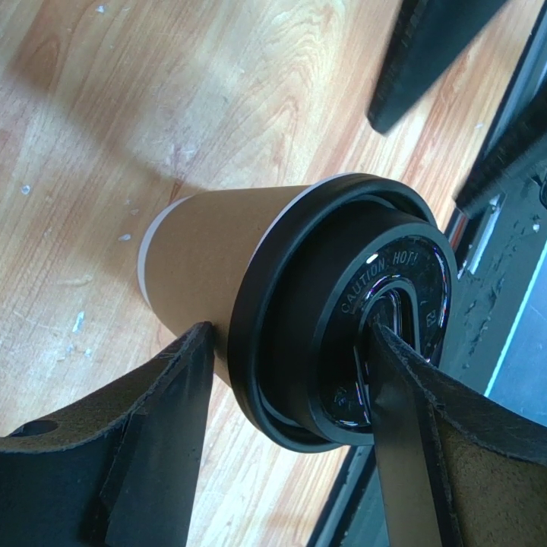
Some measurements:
How far should you strafe to line up with the black lid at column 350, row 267? Answer in centimetres.
right: 1.6 cm
